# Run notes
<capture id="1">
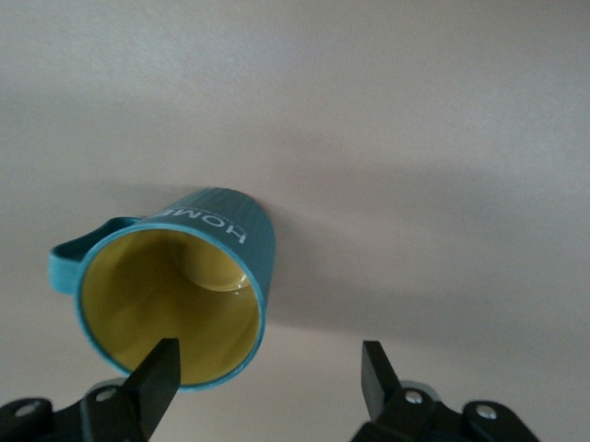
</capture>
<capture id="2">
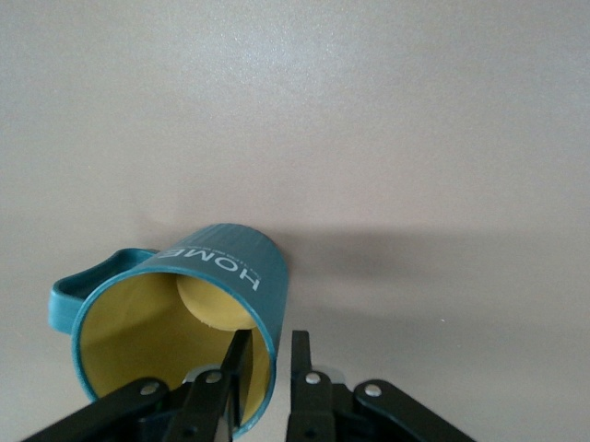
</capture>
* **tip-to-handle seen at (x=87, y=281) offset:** left by 94 mm, up by 28 mm, forward by 18 mm
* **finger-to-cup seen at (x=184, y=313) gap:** 78 mm
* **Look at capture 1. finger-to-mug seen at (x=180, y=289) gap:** 98 mm
